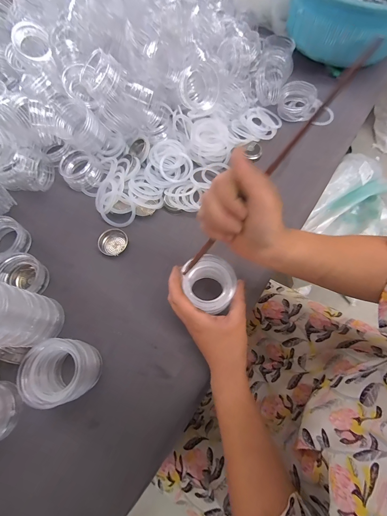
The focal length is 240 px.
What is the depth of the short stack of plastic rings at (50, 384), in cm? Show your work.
Opposite edges: (17, 373), (100, 373)
Actual span ≈ 10.1 cm
Apparent span = 100 - 17 = 83 px
Depth = focal length * actual span / apparent span = 240 * 10.1 / 83 = 29.2 cm
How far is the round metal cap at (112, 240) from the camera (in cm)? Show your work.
Opposite edges: (97, 242), (128, 242)
Actual span ≈ 4.9 cm
Apparent span = 128 - 97 = 31 px
Depth = focal length * actual span / apparent span = 240 * 4.9 / 31 = 37.9 cm
